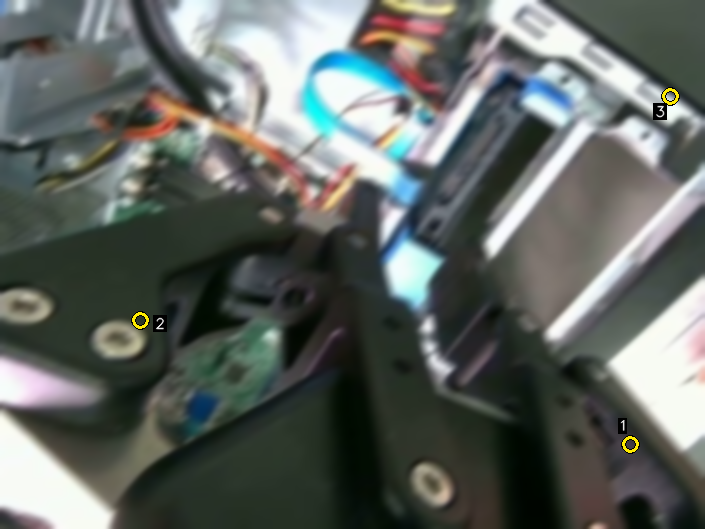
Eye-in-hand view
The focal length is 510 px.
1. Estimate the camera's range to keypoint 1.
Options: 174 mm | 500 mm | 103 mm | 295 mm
103 mm
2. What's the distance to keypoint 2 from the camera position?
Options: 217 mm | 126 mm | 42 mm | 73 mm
73 mm
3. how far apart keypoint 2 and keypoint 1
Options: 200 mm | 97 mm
97 mm
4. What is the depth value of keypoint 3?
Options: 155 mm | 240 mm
155 mm
